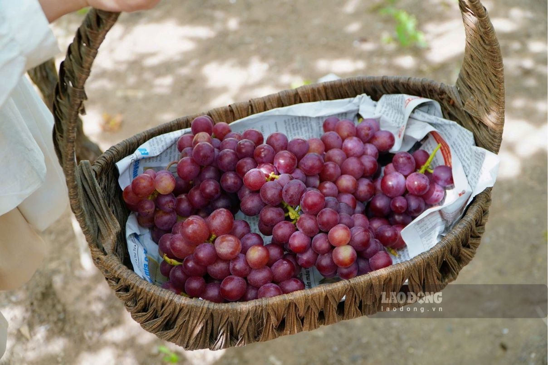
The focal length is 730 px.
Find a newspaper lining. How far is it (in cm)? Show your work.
Position in the image: (308, 124)
Opposite edges: (121, 187), (494, 154)
Size in pixels = √((494 - 121)² + (187 - 154)²) = 374 px
Physical size ≈ 39.0 cm
Depth = focal length × physical size / size in pixels = 730 × 39.0 / 374 = 76.1 cm
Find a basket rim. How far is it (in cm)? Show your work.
Position in the image: (316, 290)
Opposite edges: (89, 243), (486, 197)
Size in pixels = √((486 - 89)² + (243 - 197)²) = 400 px
Physical size ≈ 35.1 cm
Depth = focal length × physical size / size in pixels = 730 × 35.1 / 400 = 64.1 cm
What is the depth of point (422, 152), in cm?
77.7
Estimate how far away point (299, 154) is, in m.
0.752
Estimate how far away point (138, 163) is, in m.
0.748
